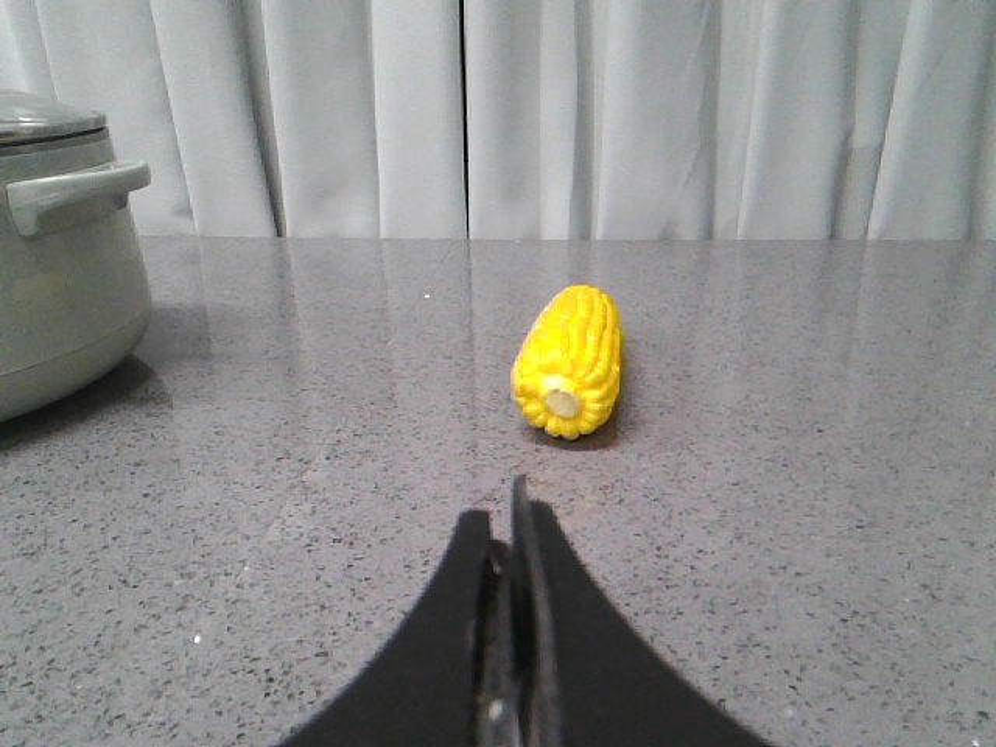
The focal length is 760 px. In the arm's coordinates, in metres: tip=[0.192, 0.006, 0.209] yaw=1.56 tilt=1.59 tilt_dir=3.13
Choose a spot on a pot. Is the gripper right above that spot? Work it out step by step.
Pot: at (73, 287)
Going straight down, the gripper lands: below the picture
Offset right in the picture ≈ -0.214 m
Offset up in the picture ≈ 0.269 m
Picture right, in the arm's axes = (cos(yaw), sin(yaw)) = (cos(1.56), sin(1.56)) = (0.011, 1.000)
Picture up, in the arm's axes = (-sin(yaw), cos(yaw)) = (-1.000, 0.011)
Move = offset right · picture right + offset up · picture up = -0.214 · (0.011, 1.000) + 0.269 · (-1.000, 0.011) = (-0.271, -0.211) m
Target = tip + move = (0.192, 0.006) + (-0.271, -0.211) = (-0.079, -0.205) m
Length of the move = √((-0.271)² + (-0.211)²) = 0.343 m
Lined up (within 0.02 m)? 0.343 ≥ 0.02, so no
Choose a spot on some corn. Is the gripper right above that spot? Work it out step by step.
Corn: at (568, 364)
Going straight down, the gripper lands: below the picture
Offset right in the picture ≈ 0.026 m
Offset up in the picture ≈ 0.228 m
Picture right, in the arm's axes = (cos(yaw), sin(yaw)) = (cos(1.56), sin(1.56)) = (0.011, 1.000)
Picture up, in the arm's axes = (-sin(yaw), cos(yaw)) = (-1.000, 0.011)
Move = offset right · picture right + offset up · picture up = 0.026 · (0.011, 1.000) + 0.228 · (-1.000, 0.011) = (-0.228, 0.029) m
Target = tip + move = (0.192, 0.006) + (-0.228, 0.029) = (-0.036, 0.035) m
Length of the move = √((-0.228)² + 0.029²) = 0.230 m
Lined up (within 0.02 m)? 0.230 ≥ 0.02, so no
